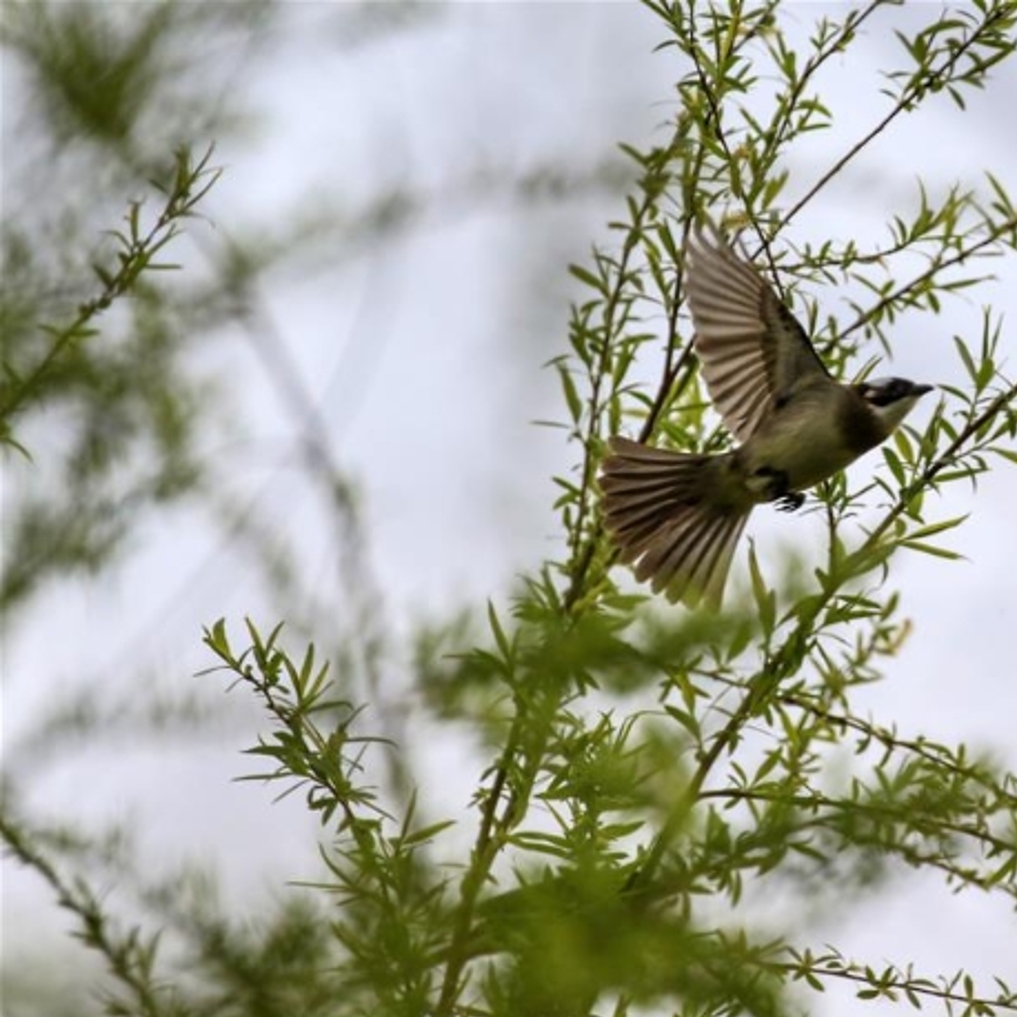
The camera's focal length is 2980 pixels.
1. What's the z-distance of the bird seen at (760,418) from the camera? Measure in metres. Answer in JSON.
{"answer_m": 1.427}
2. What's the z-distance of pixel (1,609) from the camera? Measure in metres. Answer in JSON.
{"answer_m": 1.010}
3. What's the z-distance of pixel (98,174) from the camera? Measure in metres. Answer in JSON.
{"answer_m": 1.060}
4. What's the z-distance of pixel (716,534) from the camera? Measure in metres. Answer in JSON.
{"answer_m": 1.411}
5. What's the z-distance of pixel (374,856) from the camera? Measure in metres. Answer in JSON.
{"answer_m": 0.944}
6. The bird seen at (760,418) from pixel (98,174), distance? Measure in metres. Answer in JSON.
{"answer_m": 0.442}
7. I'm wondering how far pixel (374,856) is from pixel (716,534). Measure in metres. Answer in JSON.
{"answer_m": 0.487}
